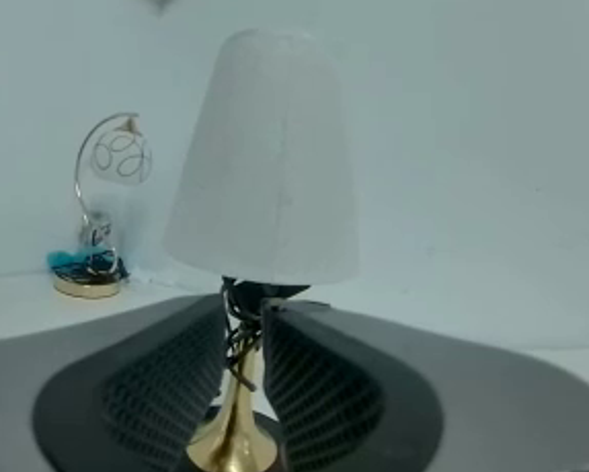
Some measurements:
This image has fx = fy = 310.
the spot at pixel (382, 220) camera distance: 629 millimeters.
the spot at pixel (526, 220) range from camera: 561 millimeters.
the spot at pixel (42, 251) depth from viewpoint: 602 millimeters.
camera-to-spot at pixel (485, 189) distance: 575 millimeters.
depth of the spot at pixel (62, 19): 467 millimeters.
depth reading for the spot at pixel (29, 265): 578 millimeters.
